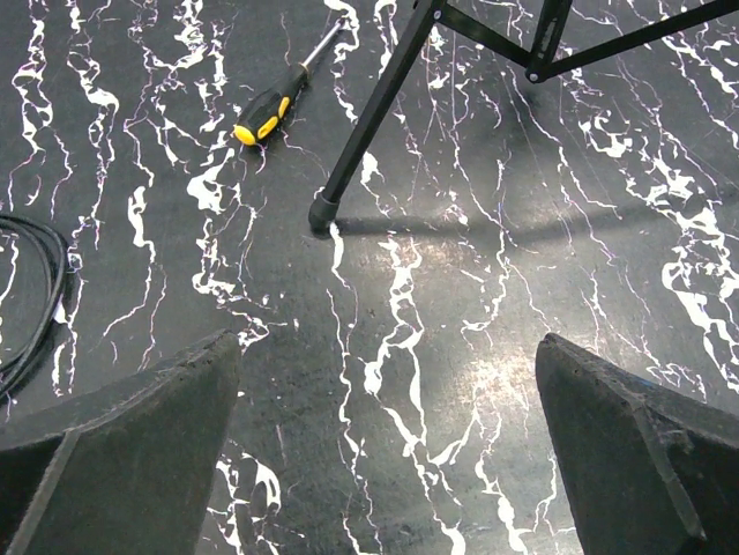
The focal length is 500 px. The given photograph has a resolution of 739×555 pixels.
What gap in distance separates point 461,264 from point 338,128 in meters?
0.151

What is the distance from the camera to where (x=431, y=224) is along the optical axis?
1.186 ft

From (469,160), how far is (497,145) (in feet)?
0.087

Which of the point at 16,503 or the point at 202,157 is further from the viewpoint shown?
the point at 202,157

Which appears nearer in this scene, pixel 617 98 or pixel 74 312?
pixel 74 312

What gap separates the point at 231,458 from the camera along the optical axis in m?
0.307

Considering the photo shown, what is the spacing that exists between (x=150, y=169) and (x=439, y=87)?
24.1 cm

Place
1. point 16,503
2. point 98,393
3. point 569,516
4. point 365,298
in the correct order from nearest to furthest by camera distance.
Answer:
1. point 16,503
2. point 98,393
3. point 569,516
4. point 365,298

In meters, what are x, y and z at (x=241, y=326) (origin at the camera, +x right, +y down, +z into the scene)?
(-0.086, 0.033, 0.341)

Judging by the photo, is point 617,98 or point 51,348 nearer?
point 51,348

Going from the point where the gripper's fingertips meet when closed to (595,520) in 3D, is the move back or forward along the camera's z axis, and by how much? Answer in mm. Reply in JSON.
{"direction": "back", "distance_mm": 46}

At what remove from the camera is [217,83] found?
0.430m

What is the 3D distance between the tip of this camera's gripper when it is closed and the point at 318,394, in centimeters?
18.2

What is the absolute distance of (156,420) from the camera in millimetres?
99

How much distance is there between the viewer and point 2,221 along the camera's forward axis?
1.257 ft

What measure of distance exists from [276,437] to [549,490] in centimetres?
16.7

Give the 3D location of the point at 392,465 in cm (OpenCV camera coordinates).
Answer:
(1.4, 11.3, 29.8)

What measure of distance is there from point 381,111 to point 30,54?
0.361 meters

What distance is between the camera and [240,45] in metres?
0.447

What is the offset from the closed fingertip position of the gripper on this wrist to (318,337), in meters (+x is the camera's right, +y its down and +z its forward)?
(-0.039, 0.020, 0.185)

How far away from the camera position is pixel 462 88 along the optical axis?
410mm

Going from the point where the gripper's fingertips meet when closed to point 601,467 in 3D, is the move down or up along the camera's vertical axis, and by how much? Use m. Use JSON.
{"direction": "down", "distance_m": 0.021}

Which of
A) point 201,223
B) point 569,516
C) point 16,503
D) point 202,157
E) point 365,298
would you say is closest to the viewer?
point 16,503

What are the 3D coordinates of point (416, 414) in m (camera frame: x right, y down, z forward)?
(0.029, 0.085, 0.309)

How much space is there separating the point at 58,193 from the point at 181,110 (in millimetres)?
115

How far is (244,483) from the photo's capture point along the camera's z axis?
301 millimetres

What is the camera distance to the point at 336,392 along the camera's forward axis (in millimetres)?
318
